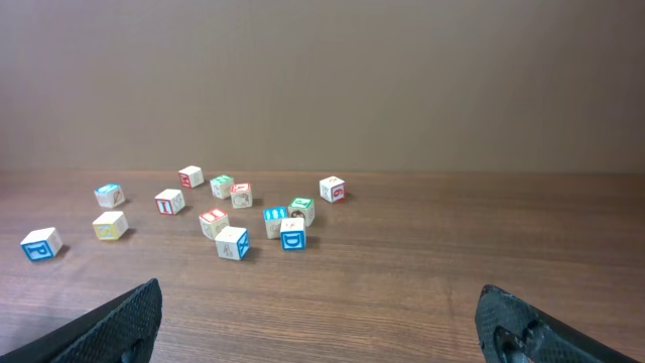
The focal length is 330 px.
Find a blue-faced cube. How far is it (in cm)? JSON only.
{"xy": [41, 245], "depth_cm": 42.7}
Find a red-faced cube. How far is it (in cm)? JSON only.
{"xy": [191, 176], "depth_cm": 60.2}
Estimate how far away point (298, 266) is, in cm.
38.8
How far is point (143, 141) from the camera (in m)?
0.683
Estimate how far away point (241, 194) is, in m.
0.519
